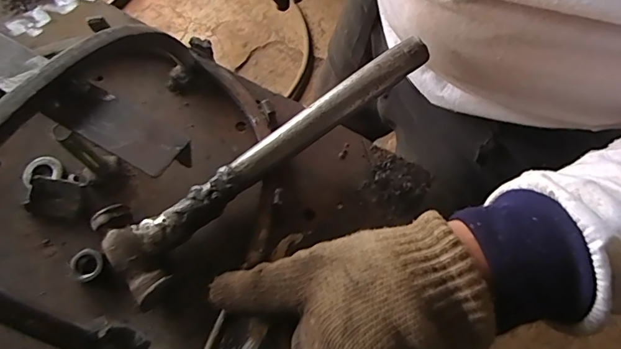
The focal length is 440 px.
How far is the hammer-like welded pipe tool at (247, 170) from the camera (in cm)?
28.0
